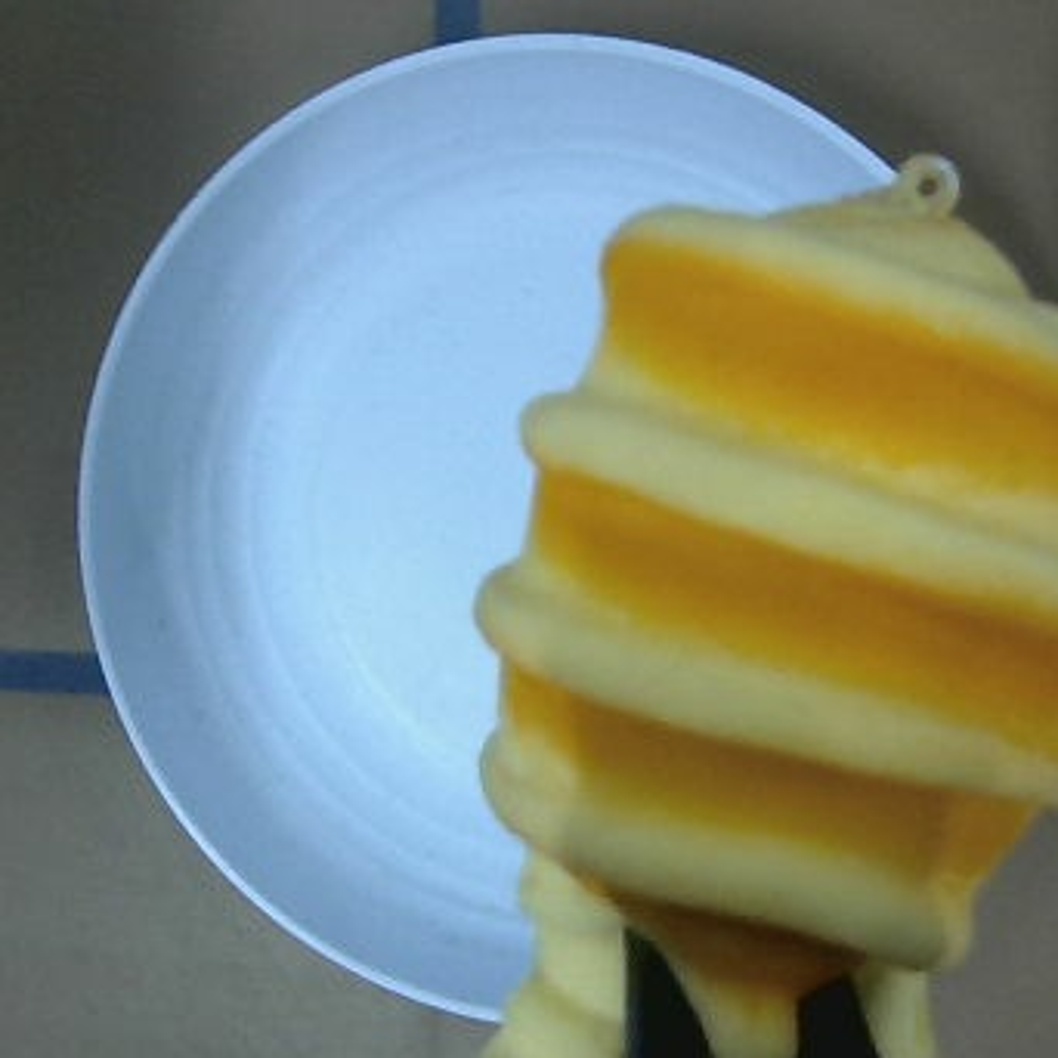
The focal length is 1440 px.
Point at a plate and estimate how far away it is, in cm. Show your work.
Pixel: (332, 341)
Edge pixels: (219, 866), (598, 39)
Apparent size = √((598 − 219)² + (866 − 39)²) = 910 px
Physical size ≈ 18.3 cm
Distance = focal length × physical size ÷ apparent size = 1440 × 18.3 ÷ 910 = 29.0 cm
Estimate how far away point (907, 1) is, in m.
0.282
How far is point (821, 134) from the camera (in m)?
0.269
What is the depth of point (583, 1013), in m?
0.152
